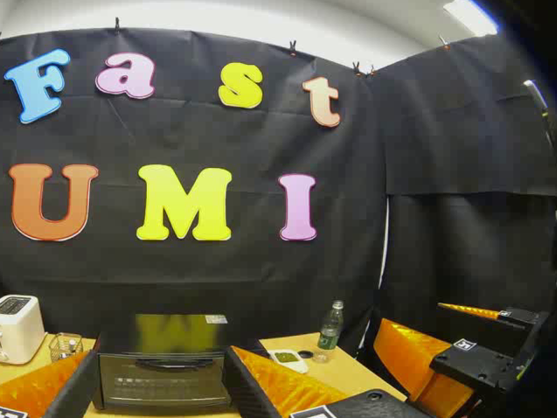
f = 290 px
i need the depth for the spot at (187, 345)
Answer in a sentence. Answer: From the lens, the spot at (187, 345) is about 43.5 centimetres away.
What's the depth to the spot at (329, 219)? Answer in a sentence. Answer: The distance between the lens and the spot at (329, 219) is 112.7 centimetres.
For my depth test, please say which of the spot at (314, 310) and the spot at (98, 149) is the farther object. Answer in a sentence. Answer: Of the spot at (314, 310) and the spot at (98, 149), the camera is farther from the spot at (314, 310).
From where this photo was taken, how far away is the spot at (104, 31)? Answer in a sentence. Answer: From the viewpoint of this photo, the spot at (104, 31) is 80.3 centimetres away.
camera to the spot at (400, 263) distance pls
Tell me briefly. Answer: The spot at (400, 263) sits 107.0 centimetres from the camera.
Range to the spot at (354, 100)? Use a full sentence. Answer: The distance from the camera to the spot at (354, 100) comes out to 126.5 centimetres.
